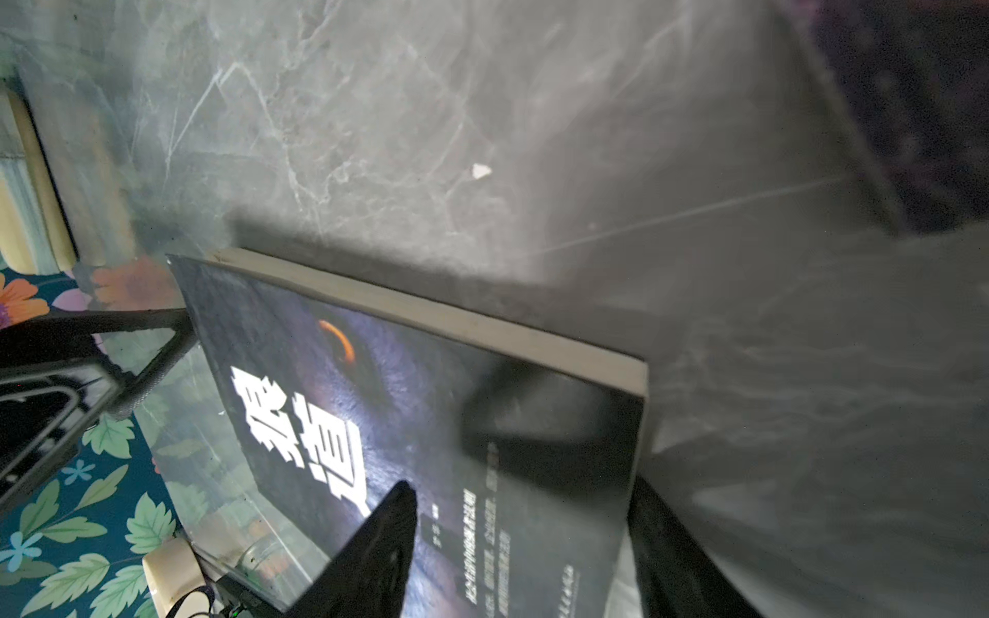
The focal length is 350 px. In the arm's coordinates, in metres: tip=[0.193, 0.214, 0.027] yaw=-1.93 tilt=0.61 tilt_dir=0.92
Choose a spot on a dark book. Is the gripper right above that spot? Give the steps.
Dark book: at (379, 387)
Spot straight below the gripper: (512, 496)
Gap right in the image ≈ -0.046 m
Gap up in the image ≈ 0.019 m
Image right, in the arm's axes = (cos(yaw), sin(yaw)) = (cos(-1.93), sin(-1.93)) = (-0.352, -0.936)
Image up, in the arm's axes = (-sin(yaw), cos(yaw)) = (0.936, -0.352)
Move = gap right × image right + gap up × image up = -0.046 × (-0.352, -0.936) + 0.019 × (0.936, -0.352) = (0.034, 0.036) m
Goal = tip + move = (0.193, 0.214) + (0.034, 0.036) = (0.227, 0.250) m
Length of the move = √(0.034² + 0.036²) = 0.050 m
Lined up (within 0.02 m)? 0.050 ≥ 0.02, so no
